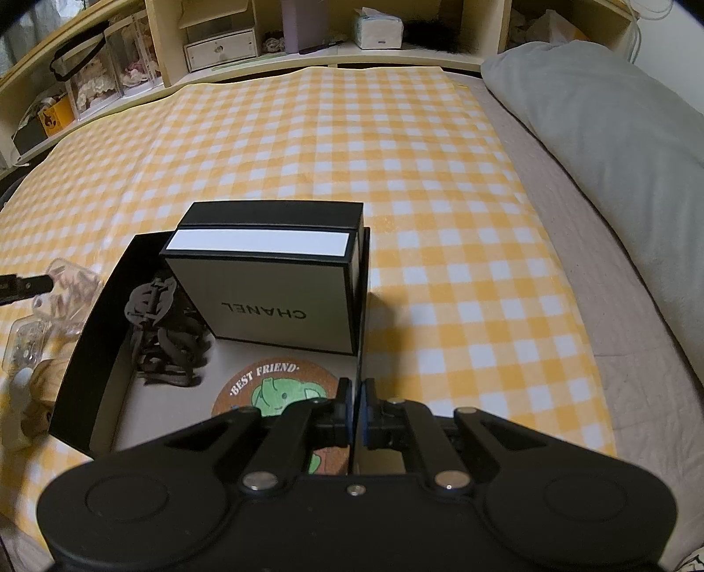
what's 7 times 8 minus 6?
It's 50
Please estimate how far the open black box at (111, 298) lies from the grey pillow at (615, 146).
about 52.4 centimetres
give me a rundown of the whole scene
A yellow and white checked cloth is spread out, with an open black-edged box on it holding a Chanel box, a dark claw-style hair clip and a round Best Friend picture. Small clear containers sit to the left, a shelf with odds and ends runs along the back, and a big grey cushion is on the right. The black gripper is at the bottom, right up by the open box.
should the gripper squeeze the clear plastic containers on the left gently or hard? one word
Gently
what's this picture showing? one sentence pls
A black gripper is reaching toward an open box with a Chanel box and a dark hair clip inside, on a yellow checked cloth.
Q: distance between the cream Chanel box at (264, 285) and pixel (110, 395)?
about 15.6 centimetres
